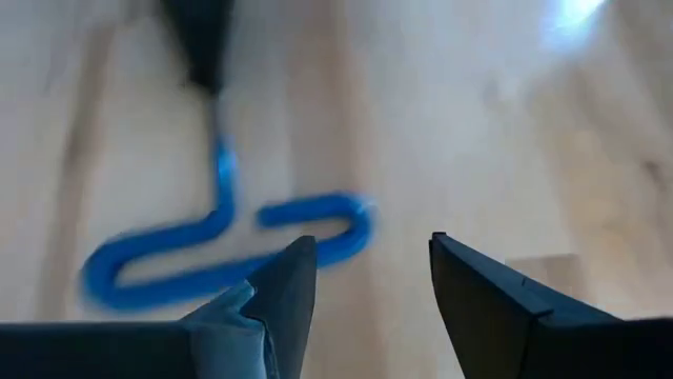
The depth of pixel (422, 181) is 16 centimeters.
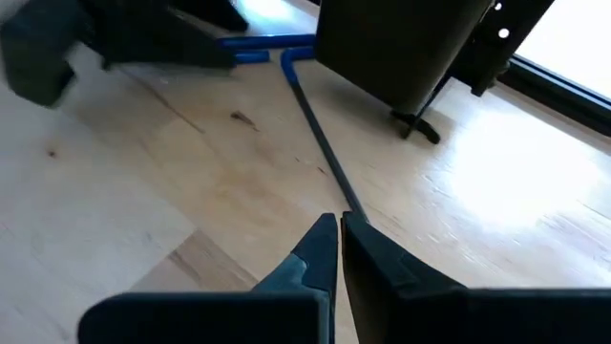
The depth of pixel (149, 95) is 20 centimeters.
